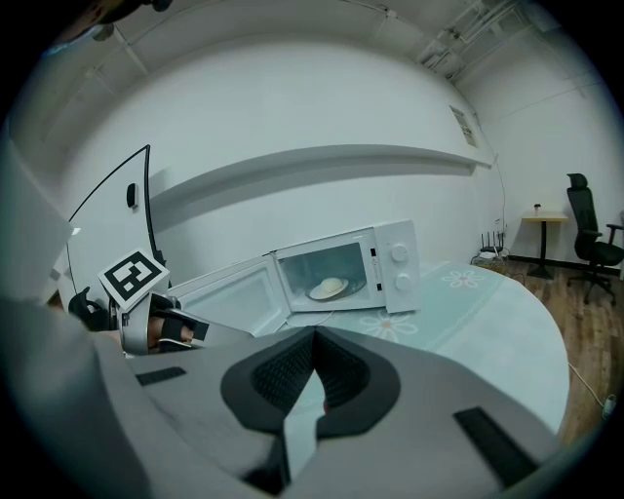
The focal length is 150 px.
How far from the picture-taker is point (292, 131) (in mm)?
679

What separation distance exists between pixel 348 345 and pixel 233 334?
0.132 m

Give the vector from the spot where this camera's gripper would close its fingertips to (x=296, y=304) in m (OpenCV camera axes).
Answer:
(-0.056, 0.147, 0.421)

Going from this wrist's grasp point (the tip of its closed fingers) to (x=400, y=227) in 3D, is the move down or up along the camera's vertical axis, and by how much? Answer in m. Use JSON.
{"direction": "up", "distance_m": 0.109}

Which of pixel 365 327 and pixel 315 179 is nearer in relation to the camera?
pixel 365 327

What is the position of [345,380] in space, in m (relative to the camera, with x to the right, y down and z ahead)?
(0.018, 0.073, 0.066)

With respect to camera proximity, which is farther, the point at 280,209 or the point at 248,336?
the point at 280,209

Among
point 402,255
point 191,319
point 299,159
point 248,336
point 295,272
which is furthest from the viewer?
point 299,159

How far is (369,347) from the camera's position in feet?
0.230

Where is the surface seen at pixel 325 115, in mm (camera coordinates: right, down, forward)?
(69, -821, 704)

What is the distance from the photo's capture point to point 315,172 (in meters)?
0.871

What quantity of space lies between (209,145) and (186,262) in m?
0.704

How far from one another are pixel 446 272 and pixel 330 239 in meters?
0.533

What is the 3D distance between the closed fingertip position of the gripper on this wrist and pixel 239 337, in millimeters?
95

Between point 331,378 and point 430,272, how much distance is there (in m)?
0.690

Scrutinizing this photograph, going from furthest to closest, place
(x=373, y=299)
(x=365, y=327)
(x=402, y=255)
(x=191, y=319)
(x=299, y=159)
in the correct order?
(x=299, y=159) > (x=373, y=299) > (x=365, y=327) > (x=402, y=255) > (x=191, y=319)

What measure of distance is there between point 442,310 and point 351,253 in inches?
12.51

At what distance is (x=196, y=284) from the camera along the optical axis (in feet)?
0.875

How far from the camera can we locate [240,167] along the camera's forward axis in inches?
27.32

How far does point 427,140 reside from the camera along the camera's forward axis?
33.53 inches

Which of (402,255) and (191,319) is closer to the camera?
(191,319)

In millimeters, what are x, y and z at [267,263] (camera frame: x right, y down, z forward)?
(-152, 42, 473)

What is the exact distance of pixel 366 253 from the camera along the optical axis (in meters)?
0.396

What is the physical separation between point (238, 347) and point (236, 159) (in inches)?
33.68

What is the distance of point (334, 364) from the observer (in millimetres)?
76

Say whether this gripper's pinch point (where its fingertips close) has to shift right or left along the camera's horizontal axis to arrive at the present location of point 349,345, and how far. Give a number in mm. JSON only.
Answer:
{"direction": "right", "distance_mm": 27}

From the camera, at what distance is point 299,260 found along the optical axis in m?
0.686
